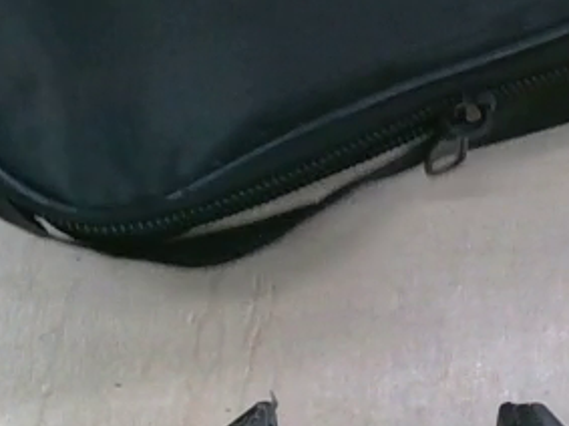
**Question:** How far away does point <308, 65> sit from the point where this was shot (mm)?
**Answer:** Maybe 170 mm.

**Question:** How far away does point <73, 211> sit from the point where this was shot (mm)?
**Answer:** Maybe 170 mm.

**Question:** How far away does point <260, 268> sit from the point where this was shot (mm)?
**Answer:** Maybe 211 mm.

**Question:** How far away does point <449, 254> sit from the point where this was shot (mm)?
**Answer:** Maybe 213 mm.

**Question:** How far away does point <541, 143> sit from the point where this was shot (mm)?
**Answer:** Maybe 211 mm.

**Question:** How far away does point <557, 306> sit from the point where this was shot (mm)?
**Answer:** Maybe 217 mm.

